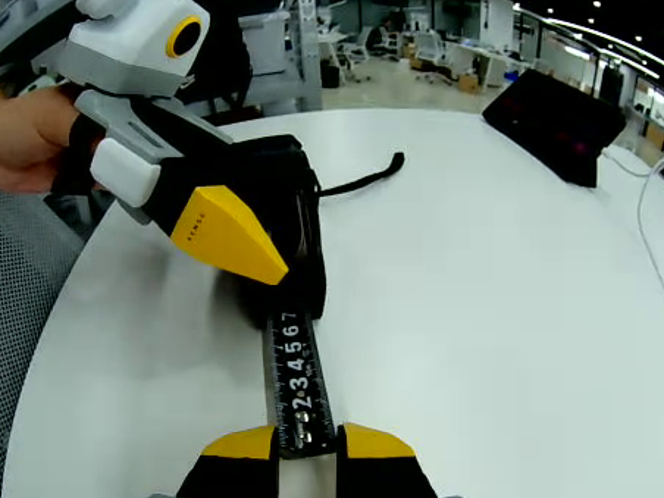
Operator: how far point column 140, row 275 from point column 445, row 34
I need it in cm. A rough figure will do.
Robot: It comes to 587 cm.
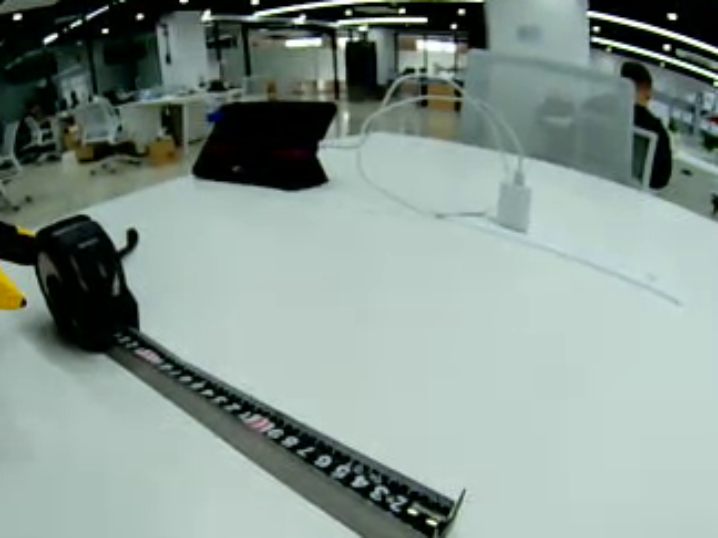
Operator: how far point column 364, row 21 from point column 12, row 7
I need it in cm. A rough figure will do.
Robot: It comes to 438 cm.
